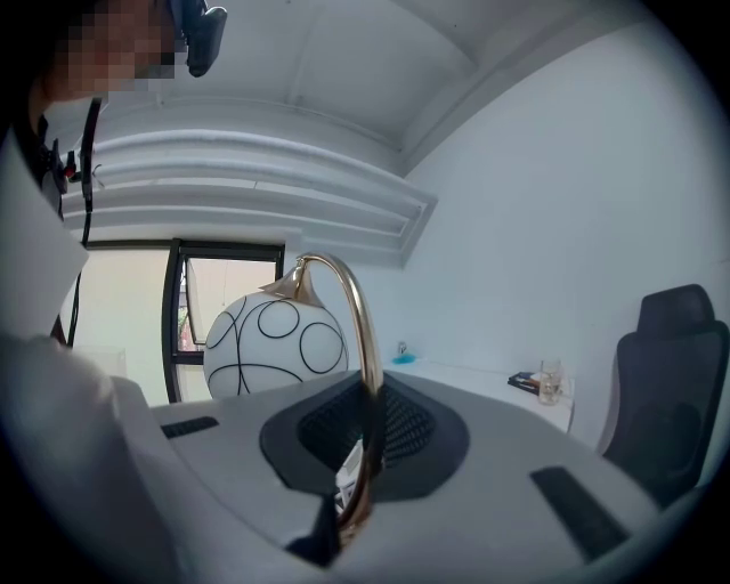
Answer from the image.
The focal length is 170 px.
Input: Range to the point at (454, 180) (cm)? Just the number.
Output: 104.1
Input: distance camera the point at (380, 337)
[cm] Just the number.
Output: 136.0
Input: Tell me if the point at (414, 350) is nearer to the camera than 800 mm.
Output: Nope.
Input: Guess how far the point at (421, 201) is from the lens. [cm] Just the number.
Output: 120.3
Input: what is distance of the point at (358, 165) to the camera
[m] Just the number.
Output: 0.896
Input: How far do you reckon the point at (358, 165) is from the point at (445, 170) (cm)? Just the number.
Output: 70.5
